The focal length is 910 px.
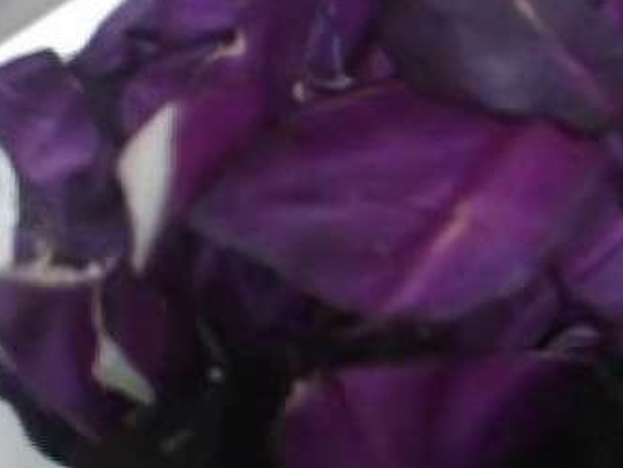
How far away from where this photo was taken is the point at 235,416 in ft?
0.371

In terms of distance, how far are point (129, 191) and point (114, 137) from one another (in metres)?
0.023

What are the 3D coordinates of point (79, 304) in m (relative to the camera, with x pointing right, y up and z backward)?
(-0.026, -0.008, -0.106)

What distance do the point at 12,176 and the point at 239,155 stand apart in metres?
0.049

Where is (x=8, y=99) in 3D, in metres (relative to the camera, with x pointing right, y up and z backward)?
(-0.041, 0.018, -0.129)

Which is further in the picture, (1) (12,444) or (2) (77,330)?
(1) (12,444)

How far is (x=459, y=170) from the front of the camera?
96 mm

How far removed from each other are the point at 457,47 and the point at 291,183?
0.076 feet

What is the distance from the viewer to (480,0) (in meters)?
0.097

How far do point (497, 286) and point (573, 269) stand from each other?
0.014 m

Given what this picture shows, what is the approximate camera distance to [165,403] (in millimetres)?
106

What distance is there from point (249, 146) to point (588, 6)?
0.041 meters

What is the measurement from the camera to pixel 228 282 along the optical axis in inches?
4.30

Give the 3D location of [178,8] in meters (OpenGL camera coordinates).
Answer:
(-0.017, 0.029, -0.121)

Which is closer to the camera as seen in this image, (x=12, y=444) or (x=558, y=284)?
(x=558, y=284)

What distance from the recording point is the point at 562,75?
98 mm

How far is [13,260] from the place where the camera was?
139mm

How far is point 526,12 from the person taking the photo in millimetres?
97

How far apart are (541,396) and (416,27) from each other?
4.5 centimetres

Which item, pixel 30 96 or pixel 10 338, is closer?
pixel 10 338

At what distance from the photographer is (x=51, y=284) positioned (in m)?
0.105
